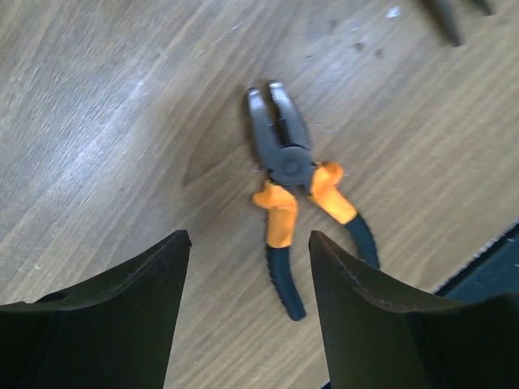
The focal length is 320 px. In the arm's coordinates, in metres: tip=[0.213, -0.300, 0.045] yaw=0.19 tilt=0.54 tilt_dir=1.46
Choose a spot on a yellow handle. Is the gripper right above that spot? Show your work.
Yellow handle: at (274, 198)
Where the gripper would land: (241, 215)
Error right in the image ≈ 0.016 m
Error up in the image ≈ 0.014 m
Image right, in the arm's axes = (cos(yaw), sin(yaw)) = (cos(0.19), sin(0.19)) = (0.982, 0.189)
Image up, in the arm's axes = (-sin(yaw), cos(yaw)) = (-0.189, 0.982)
Move = error right × image right + error up × image up = 0.016 × (0.982, 0.189) + 0.014 × (-0.189, 0.982) = (0.013, 0.017) m
Target = tip + move = (0.213, -0.300) + (0.013, 0.017) = (0.226, -0.283) m
Length of the move = √(0.013² + 0.017²) = 0.021 m
Lined up (within 0.02 m)? 0.021 ≥ 0.02, so no
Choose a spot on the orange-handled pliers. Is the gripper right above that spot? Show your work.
Orange-handled pliers: at (284, 146)
Where the gripper would land: (241, 215)
Error right in the image ≈ 0.020 m
Error up in the image ≈ 0.040 m
Image right, in the arm's axes = (cos(yaw), sin(yaw)) = (cos(0.19), sin(0.19)) = (0.982, 0.189)
Image up, in the arm's axes = (-sin(yaw), cos(yaw)) = (-0.189, 0.982)
Move = error right × image right + error up × image up = 0.020 × (0.982, 0.189) + 0.040 × (-0.189, 0.982) = (0.012, 0.043) m
Target = tip + move = (0.213, -0.300) + (0.012, 0.043) = (0.225, -0.257) m
Length of the move = √(0.012² + 0.043²) = 0.045 m
Lined up (within 0.02 m)? 0.045 ≥ 0.02, so no
